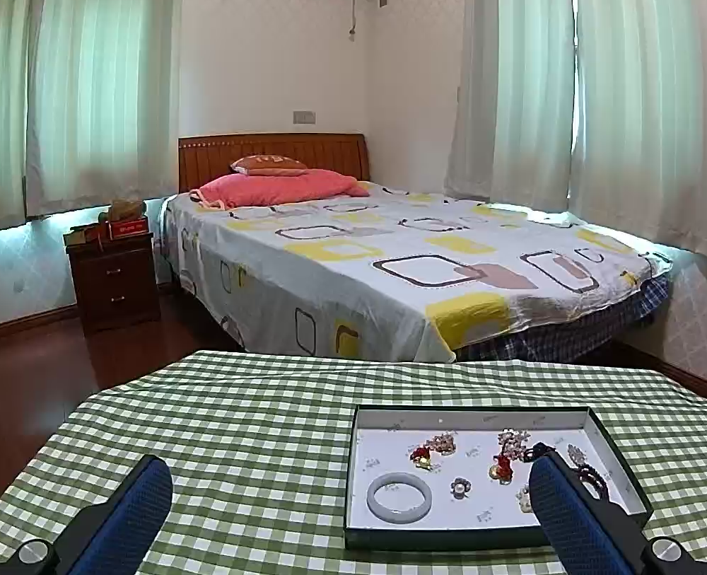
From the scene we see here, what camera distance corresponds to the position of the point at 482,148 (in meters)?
2.136

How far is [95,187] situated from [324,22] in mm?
1839

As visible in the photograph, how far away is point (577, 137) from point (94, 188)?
7.928ft

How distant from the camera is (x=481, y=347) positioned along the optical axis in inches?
32.23

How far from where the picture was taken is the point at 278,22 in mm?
2446

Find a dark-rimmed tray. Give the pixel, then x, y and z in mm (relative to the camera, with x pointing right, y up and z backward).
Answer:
[442,540], at (81, -223, -335)

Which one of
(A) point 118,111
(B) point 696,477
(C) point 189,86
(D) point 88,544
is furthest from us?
(C) point 189,86

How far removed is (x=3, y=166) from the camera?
63.27 inches

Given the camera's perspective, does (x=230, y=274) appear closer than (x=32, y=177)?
Yes

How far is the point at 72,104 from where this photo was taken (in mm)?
1777

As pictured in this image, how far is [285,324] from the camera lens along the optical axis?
1.142 m

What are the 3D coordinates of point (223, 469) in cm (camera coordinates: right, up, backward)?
(-14.9, -20.4, -44.7)

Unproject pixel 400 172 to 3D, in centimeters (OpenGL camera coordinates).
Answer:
(30.9, 76.3, -281.4)

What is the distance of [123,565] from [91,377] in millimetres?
1815

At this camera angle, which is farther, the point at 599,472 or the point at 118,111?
the point at 118,111

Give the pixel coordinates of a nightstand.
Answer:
(114, 283)

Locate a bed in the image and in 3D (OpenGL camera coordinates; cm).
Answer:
(408,276), at (11.8, 2.4, -93.0)

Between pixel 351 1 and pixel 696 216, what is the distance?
260.4 centimetres

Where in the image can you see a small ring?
(460, 486)

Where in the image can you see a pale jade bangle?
(399, 497)

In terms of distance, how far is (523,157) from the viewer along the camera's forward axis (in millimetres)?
1929

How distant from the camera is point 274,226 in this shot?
1.529 metres
